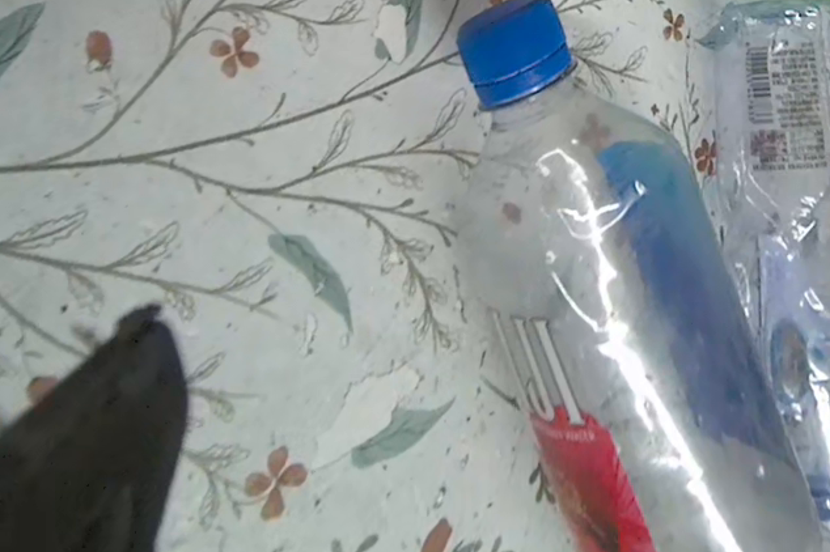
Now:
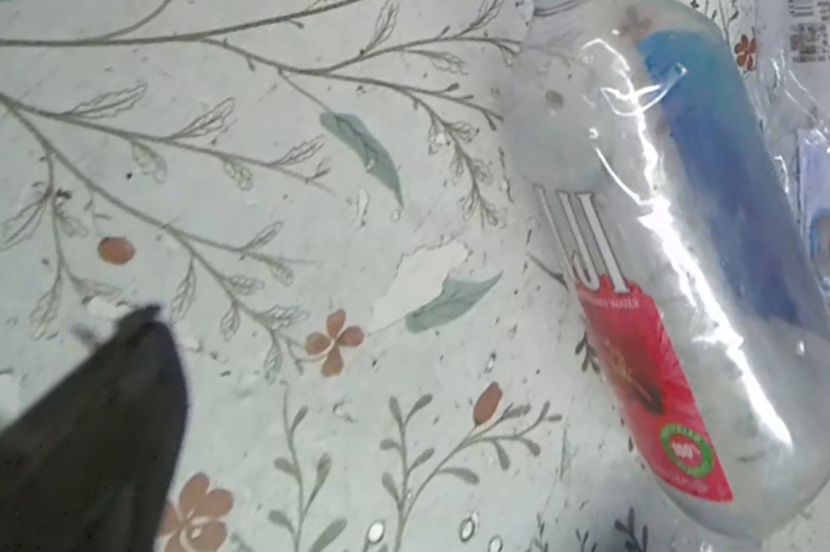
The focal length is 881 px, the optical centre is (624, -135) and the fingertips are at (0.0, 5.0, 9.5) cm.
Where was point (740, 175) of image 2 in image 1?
[699, 296]
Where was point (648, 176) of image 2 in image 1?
[606, 301]
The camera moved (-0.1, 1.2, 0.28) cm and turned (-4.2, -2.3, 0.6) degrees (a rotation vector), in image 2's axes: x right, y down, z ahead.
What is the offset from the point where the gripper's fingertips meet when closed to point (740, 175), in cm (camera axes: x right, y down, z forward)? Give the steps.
In image 1: (699, 296)
Lens distortion: small, but non-square pixels can throw off triangulation
Estimated depth ≈ 24.8 cm
Right of the camera ≈ 3.3 cm
Down from the camera ≈ 8.2 cm
From the fingertips = (right, down, depth) - fingertips = (3.3, 8.2, 24.8) - (0.0, 5.0, 9.5) = (3.3, 3.2, 15.3) cm
Between the fingers? no
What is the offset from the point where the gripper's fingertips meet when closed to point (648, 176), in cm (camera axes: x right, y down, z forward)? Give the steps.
In image 1: (606, 301)
Lens distortion: small, but non-square pixels can throw off triangulation
Estimated depth ≈ 23.4 cm
Right of the camera ≈ 0.7 cm
Down from the camera ≈ 7.8 cm
From the fingertips = (right, down, depth) - fingertips = (0.7, 7.8, 23.4) - (0.0, 5.0, 9.5) = (0.7, 2.8, 13.9) cm
Between the fingers? no
